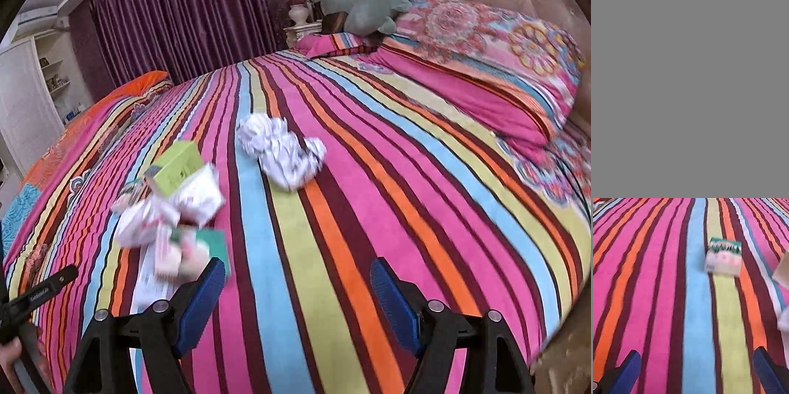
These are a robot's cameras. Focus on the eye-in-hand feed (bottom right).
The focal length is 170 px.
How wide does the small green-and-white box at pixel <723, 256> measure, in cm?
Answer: 5.3 cm
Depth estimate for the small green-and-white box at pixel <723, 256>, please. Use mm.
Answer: 241 mm
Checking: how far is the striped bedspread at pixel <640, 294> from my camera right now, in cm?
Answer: 21.5 cm
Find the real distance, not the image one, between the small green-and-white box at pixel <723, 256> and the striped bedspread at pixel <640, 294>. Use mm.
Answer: 128 mm
